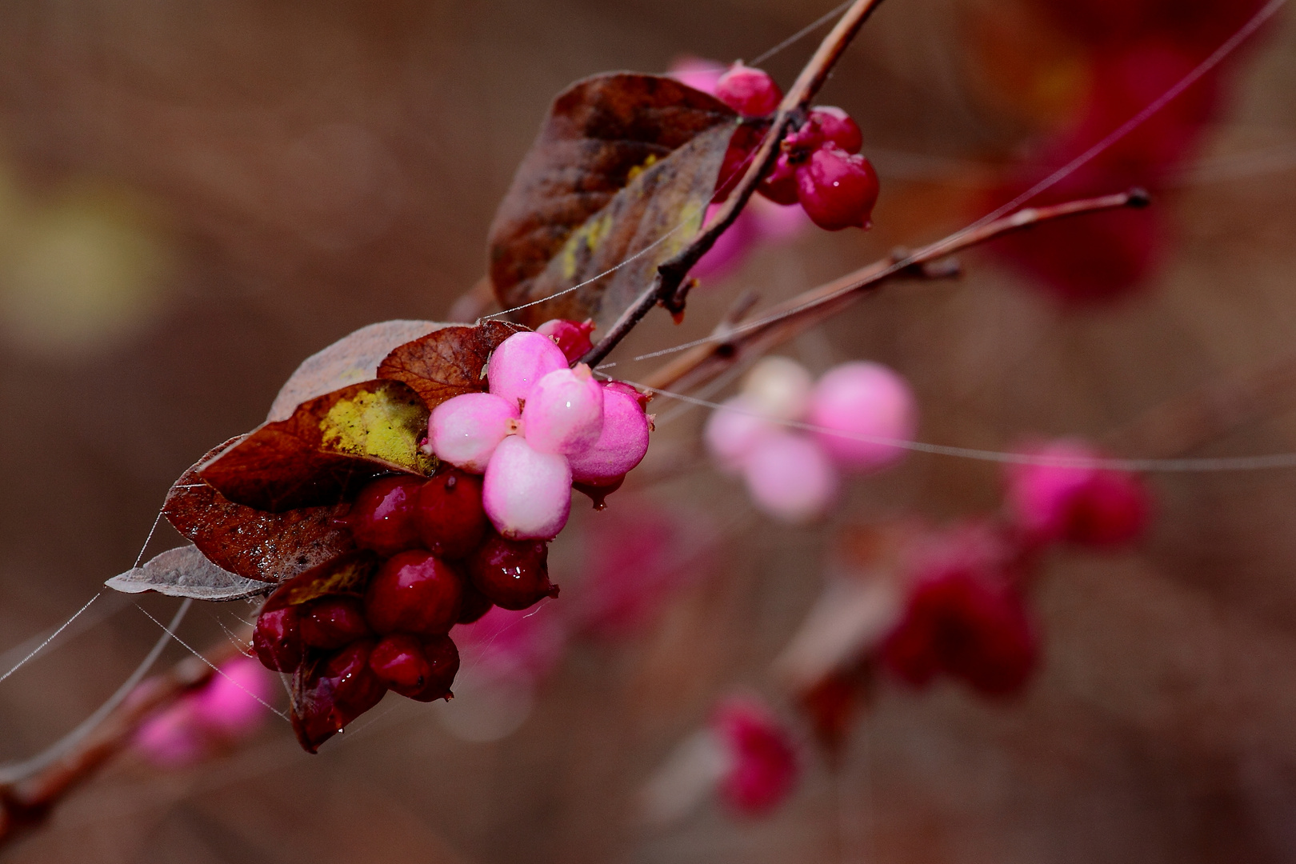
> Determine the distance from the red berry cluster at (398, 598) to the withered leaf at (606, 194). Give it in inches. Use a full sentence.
The segment joining the red berry cluster at (398, 598) and the withered leaf at (606, 194) has a length of 1.3 inches.
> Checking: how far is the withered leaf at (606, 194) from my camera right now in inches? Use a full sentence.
The distance between the lens and the withered leaf at (606, 194) is 3.2 inches.
